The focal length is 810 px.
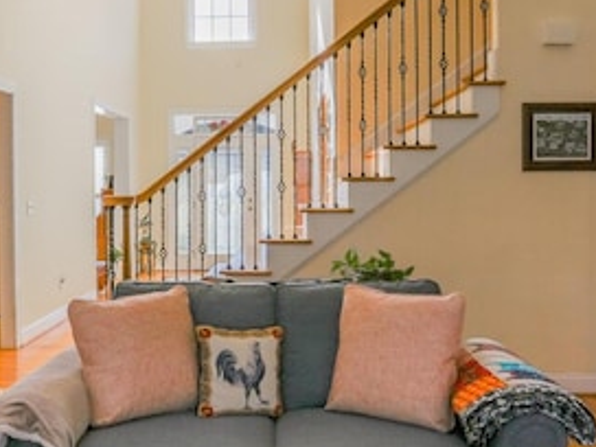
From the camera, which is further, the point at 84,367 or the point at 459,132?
the point at 459,132

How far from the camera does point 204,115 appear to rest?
10.7 m

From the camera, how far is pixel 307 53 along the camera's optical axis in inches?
417

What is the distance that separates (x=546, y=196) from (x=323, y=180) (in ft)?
4.45

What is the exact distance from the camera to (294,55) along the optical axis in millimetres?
10685

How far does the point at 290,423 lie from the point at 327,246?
2430 mm

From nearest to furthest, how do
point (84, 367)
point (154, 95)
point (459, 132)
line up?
point (84, 367) < point (459, 132) < point (154, 95)

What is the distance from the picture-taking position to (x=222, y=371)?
278 cm

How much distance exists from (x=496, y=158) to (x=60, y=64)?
4.05 m

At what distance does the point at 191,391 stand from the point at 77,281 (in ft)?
17.8

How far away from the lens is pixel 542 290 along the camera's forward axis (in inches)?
200

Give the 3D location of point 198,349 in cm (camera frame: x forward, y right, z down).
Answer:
(281, -35, 44)

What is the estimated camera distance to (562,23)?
195 inches

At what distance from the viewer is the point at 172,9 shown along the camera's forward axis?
1069 centimetres

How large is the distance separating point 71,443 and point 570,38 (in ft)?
12.8

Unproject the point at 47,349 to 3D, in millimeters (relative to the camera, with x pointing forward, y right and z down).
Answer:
(6111, -1940, 971)

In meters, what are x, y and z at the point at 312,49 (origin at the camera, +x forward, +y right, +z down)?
(10.47, 0.17, -2.26)

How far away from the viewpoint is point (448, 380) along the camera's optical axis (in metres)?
2.65

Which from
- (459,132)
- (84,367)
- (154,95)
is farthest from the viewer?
(154,95)

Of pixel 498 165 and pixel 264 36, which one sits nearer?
pixel 498 165

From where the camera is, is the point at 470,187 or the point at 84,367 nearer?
the point at 84,367

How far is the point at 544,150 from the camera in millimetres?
4986

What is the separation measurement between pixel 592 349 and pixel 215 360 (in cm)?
308
